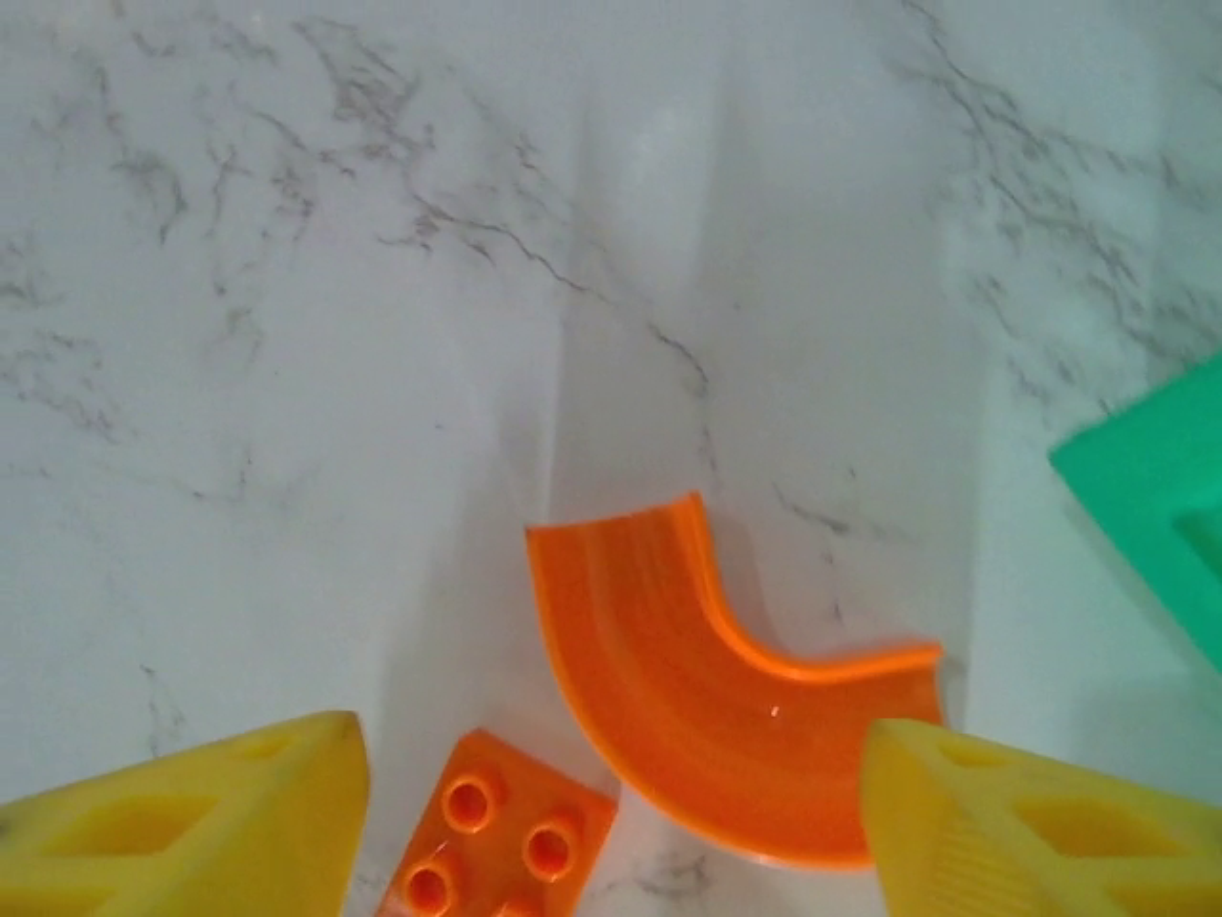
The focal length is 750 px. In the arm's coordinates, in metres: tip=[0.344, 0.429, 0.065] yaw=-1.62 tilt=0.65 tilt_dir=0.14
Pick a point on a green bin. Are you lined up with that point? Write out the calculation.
Green bin: pixel (1156, 505)
Spot straight below the gripper: (644, 720)
Offset right in the image ≈ 0.073 m
Offset up in the image ≈ 0.032 m
Image right, in the arm's axes = (cos(yaw), sin(yaw)) = (cos(-1.62), sin(-1.62)) = (-0.049, -0.999)
Image up, in the arm's axes = (-sin(yaw), cos(yaw)) = (0.999, -0.049)
Move = offset right × image right + offset up × image up = 0.073 × (-0.049, -0.999) + 0.032 × (0.999, -0.049) = (0.028, -0.074) m
New position = tip + move = (0.344, 0.429) + (0.028, -0.074) = (0.372, 0.355) m
Length of the move = √(0.028² + (-0.074)²) = 0.079 m
Lined up (within 0.02 m)? 0.079 ≥ 0.02, so no
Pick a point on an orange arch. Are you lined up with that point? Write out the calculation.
Orange arch: pixel (699, 696)
Spot straight below the gripper: (644, 720)
Offset right in the image ≈ 0.009 m
Offset up in the image ≈ 0.003 m
Image right, in the arm's axes = (cos(yaw), sin(yaw)) = (cos(-1.62), sin(-1.62)) = (-0.049, -0.999)
Image up, in the arm's axes = (-sin(yaw), cos(yaw)) = (0.999, -0.049)
Move = offset right × image right + offset up × image up = 0.009 × (-0.049, -0.999) + 0.003 × (0.999, -0.049) = (0.003, -0.009) m
New position = tip + move = (0.344, 0.429) + (0.003, -0.009) = (0.347, 0.420) m
Length of the move = √(0.003² + (-0.009)²) = 0.009 m
Lined up (within 0.02 m)? 0.009 < 0.02, so yes
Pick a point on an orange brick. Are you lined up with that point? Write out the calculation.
Orange brick: pixel (501, 841)
Spot straight below the gripper: (644, 720)
Offset right in the image ≈ -0.026 m
Offset up in the image ≈ -0.021 m
Image right, in the arm's axes = (cos(yaw), sin(yaw)) = (cos(-1.62), sin(-1.62)) = (-0.049, -0.999)
Image up, in the arm's axes = (-sin(yaw), cos(yaw)) = (0.999, -0.049)
Move = offset right × image right + offset up × image up = -0.026 × (-0.049, -0.999) + (-0.021) × (0.999, -0.049) = (-0.020, 0.027) m
New position = tip + move = (0.344, 0.429) + (-0.020, 0.027) = (0.324, 0.456) m
Length of the move = √((-0.020)² + 0.027²) = 0.034 m
Lined up (within 0.02 m)? 0.034 ≥ 0.02, so no
